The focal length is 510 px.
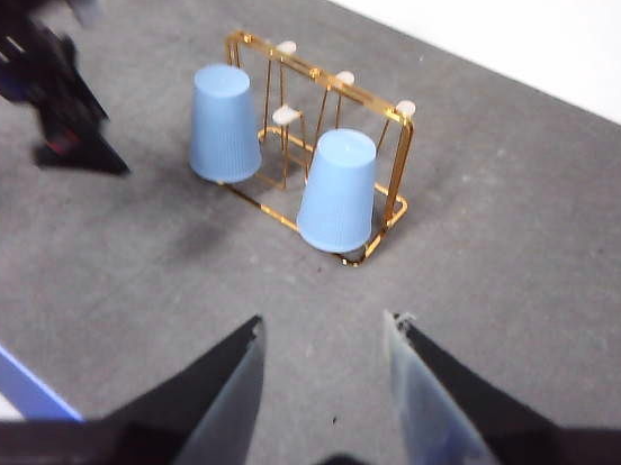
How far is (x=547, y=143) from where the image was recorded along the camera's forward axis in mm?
720

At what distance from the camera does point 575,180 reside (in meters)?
0.68

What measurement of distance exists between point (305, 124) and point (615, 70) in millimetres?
466

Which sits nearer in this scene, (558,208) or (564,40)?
(558,208)

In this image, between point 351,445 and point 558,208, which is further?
point 558,208

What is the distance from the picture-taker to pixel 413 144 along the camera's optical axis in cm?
69.9

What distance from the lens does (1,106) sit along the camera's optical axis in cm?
68.0

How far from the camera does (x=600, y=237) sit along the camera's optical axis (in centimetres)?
61.5

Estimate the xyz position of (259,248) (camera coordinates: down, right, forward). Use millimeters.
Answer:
(18, -57, 569)

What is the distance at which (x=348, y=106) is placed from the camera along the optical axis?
740 mm

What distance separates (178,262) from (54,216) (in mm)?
150

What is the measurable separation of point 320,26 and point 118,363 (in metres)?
0.65

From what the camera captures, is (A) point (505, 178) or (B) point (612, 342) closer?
(B) point (612, 342)

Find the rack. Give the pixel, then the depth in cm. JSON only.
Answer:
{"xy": [399, 153], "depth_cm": 49.6}

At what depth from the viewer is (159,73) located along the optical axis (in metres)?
0.75

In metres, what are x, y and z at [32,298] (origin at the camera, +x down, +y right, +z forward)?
(0.064, -0.270, 0.509)

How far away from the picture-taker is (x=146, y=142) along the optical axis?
25.97 inches

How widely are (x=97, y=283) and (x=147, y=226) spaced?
85mm
